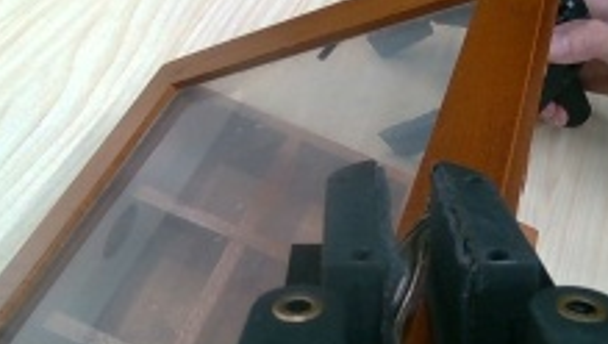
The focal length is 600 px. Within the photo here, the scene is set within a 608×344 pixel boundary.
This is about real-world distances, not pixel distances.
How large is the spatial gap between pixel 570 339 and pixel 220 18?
1.259 feet

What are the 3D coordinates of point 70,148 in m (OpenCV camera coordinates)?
(-0.126, -0.013, 0.338)

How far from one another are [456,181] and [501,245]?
0.025m

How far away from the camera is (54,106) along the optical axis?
13.84 inches

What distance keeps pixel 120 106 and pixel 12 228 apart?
0.304 feet

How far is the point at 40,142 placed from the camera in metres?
0.337

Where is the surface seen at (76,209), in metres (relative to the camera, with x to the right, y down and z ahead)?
(-0.108, 0.018, 0.296)

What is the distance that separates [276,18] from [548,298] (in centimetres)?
38.1

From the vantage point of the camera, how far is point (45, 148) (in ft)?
1.099

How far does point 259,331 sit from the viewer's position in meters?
0.069

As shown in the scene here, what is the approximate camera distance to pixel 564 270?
1.146ft

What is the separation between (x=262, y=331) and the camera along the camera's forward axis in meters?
0.069

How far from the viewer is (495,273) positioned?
0.075 m

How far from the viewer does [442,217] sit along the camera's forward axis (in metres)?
0.090

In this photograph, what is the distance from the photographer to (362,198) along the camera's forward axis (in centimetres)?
9.6

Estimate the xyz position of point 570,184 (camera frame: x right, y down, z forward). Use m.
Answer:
(0.176, 0.008, 0.386)
